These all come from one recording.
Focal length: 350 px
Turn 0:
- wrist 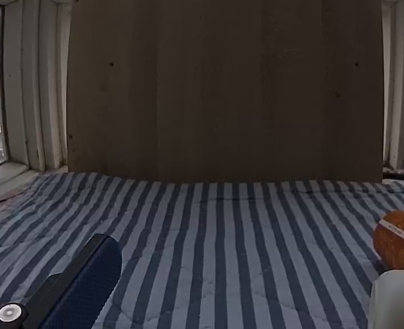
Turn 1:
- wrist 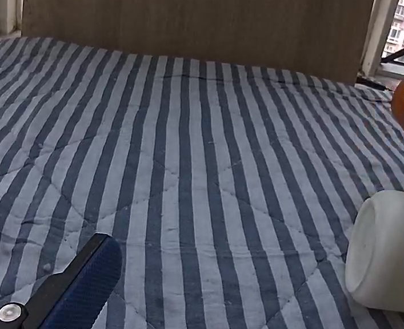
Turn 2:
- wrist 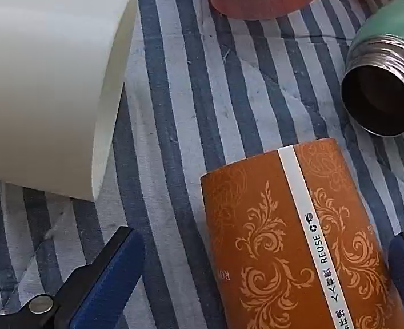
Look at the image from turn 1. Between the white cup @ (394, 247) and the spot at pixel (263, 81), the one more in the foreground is the white cup @ (394, 247).
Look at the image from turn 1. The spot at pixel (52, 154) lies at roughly 269 mm from the camera.
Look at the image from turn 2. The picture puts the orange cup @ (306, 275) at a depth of 98 mm.
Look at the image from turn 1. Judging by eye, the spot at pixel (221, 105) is 378 mm from the camera.
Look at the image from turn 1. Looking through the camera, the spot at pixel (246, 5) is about 461 mm away.
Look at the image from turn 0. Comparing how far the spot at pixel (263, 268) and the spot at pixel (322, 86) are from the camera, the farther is the spot at pixel (322, 86).
